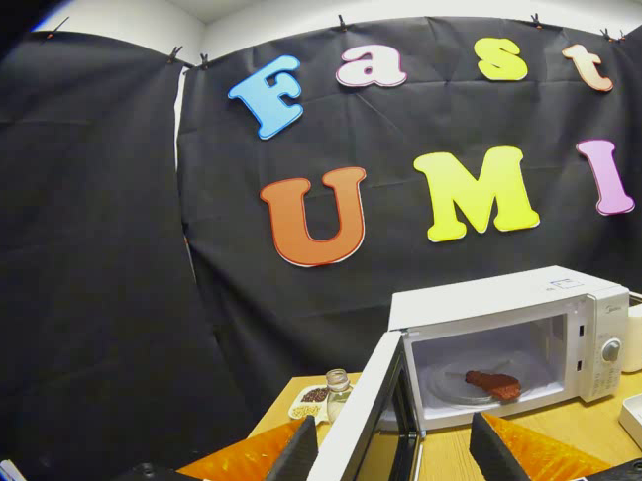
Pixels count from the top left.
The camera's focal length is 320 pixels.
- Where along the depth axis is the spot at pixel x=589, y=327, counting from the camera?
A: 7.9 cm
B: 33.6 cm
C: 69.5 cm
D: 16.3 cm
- B: 33.6 cm
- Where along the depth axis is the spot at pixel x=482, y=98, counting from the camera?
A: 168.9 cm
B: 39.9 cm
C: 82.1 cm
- C: 82.1 cm
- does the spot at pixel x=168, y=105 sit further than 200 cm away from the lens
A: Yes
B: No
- B: No
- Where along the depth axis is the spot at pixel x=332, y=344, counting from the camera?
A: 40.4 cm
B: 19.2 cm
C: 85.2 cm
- C: 85.2 cm
